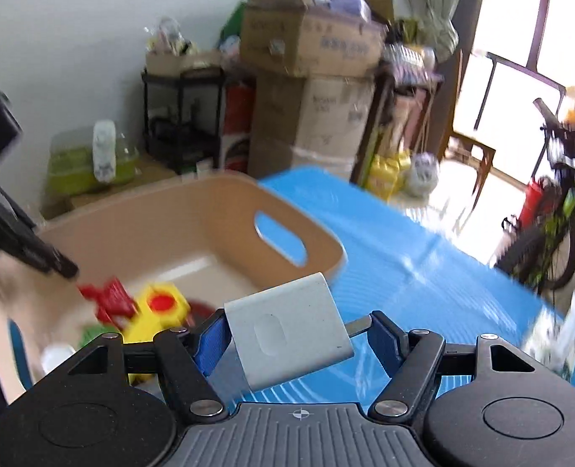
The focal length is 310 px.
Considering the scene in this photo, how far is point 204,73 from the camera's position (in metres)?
0.94

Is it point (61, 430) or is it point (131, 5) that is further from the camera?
point (131, 5)

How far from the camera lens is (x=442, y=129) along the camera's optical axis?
1787mm

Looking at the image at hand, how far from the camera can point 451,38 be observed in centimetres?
135.2

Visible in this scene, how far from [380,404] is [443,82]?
2.08 metres

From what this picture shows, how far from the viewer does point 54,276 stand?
25.8cm

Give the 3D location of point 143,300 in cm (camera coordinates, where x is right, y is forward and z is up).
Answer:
(-12.9, 25.4, -5.8)

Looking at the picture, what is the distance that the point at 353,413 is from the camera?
2.15 inches

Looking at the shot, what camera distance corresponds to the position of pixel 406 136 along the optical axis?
1.70 metres

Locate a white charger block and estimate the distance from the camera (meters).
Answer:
(287, 333), 0.119 meters

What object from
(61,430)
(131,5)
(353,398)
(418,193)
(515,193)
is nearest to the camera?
(61,430)

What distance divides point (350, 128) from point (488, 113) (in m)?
2.15

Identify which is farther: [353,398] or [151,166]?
[151,166]

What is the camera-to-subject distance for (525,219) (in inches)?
66.50

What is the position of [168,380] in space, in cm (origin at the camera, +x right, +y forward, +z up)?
(-3.0, 6.7, -3.6)

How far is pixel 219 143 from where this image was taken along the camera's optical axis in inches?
45.82

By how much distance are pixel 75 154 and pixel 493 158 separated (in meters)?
2.10

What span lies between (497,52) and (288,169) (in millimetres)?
2547
